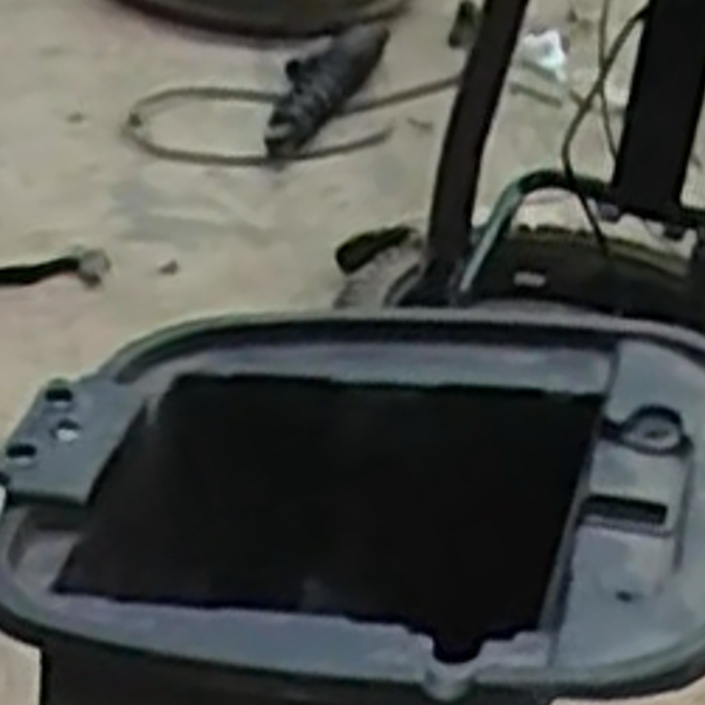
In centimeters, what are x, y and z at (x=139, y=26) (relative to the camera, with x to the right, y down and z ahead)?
(-19.3, -29.4, 160.9)

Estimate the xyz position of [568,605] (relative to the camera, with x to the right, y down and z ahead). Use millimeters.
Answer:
(78, 91, 631)

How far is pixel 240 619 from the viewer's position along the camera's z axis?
0.644m

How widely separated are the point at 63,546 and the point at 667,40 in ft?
2.443

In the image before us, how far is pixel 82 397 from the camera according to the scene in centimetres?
73.8

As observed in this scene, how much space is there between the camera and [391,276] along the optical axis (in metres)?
1.323

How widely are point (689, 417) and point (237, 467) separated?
0.197 meters

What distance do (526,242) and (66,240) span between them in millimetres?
354

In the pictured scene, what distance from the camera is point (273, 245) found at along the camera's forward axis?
1.381 metres

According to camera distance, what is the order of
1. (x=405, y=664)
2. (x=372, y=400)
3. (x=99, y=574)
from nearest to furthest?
1. (x=405, y=664)
2. (x=99, y=574)
3. (x=372, y=400)

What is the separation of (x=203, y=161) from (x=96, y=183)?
9.5 centimetres

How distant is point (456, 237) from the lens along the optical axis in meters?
1.236

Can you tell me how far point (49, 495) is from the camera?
691mm

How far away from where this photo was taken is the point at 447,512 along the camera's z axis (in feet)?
2.625

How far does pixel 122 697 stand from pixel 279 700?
0.068 metres

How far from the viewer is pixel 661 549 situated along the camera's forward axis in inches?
26.39

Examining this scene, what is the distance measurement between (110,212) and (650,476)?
0.730m

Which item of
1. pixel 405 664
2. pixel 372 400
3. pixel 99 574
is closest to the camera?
pixel 405 664

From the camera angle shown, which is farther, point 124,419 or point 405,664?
point 124,419

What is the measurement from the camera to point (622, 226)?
54.99 inches

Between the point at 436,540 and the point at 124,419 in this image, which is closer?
the point at 124,419

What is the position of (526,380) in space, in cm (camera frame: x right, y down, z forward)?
(7.6, 1.2, 77.2)
